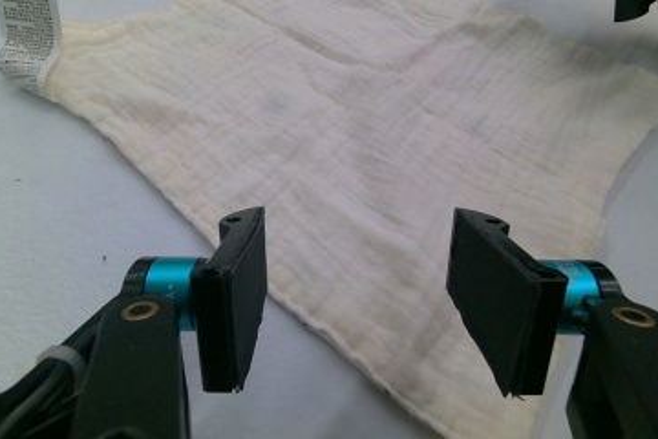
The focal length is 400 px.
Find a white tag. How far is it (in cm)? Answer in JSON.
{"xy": [30, 24], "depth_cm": 19.6}
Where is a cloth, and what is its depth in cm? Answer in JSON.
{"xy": [364, 114], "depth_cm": 22.0}
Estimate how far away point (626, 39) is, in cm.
31.1
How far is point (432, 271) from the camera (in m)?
0.164
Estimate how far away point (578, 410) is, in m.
0.070
